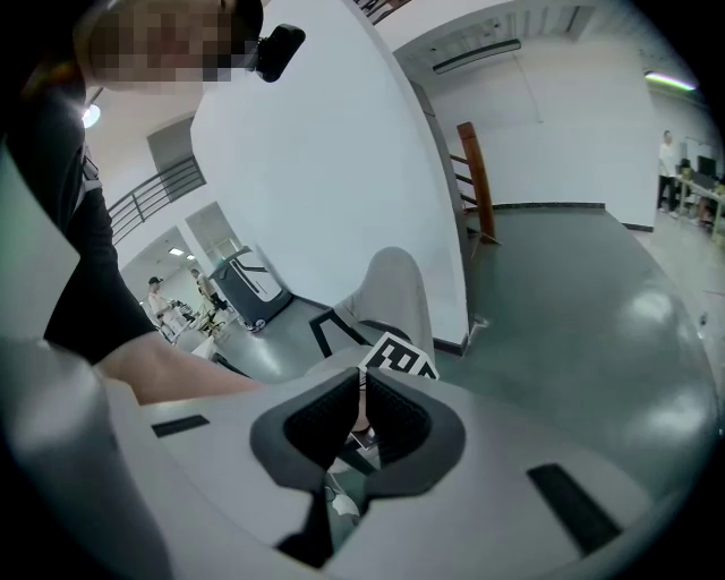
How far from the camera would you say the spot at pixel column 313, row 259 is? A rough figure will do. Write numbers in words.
one hundred thirty-one centimetres

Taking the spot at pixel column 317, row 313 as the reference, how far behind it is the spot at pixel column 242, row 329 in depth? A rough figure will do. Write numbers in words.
fifty-three centimetres

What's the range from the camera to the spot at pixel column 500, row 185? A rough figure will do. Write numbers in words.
two hundred three centimetres

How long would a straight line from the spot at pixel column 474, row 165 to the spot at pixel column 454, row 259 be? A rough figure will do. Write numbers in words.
one hundred forty-seven centimetres

